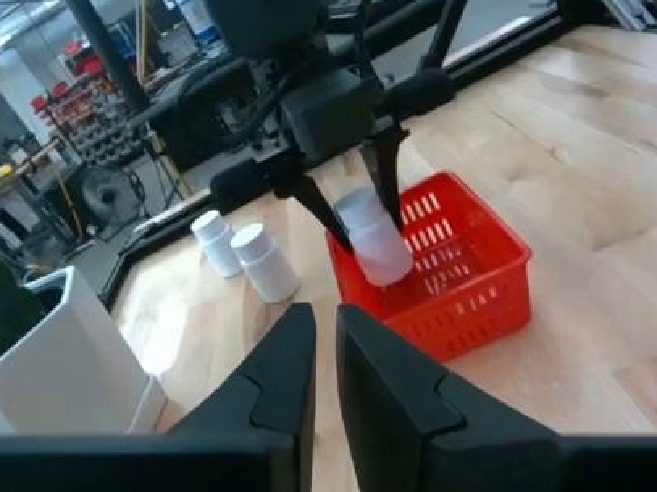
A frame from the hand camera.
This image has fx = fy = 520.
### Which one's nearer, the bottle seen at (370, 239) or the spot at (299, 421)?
Pretty sure it's the spot at (299, 421).

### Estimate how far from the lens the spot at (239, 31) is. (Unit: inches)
Maybe 11.7 inches.

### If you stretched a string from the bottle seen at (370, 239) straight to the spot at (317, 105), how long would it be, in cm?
About 12.3 centimeters apart.

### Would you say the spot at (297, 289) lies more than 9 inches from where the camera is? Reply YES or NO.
YES

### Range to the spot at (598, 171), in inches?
That's 17.9 inches.

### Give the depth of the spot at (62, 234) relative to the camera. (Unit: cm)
It's roughly 370.1 centimeters from the lens.

